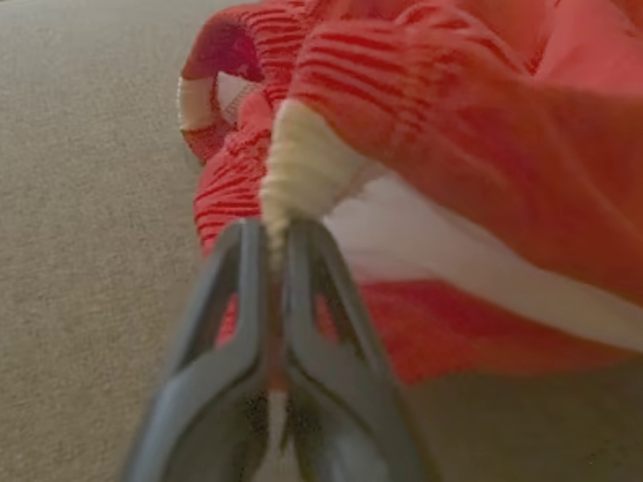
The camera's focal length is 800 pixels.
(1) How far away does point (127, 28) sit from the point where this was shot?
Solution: roughly 33.0 cm
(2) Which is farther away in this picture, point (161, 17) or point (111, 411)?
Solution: point (161, 17)
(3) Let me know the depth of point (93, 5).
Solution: roughly 35.0 cm
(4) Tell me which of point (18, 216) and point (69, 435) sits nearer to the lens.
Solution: point (69, 435)
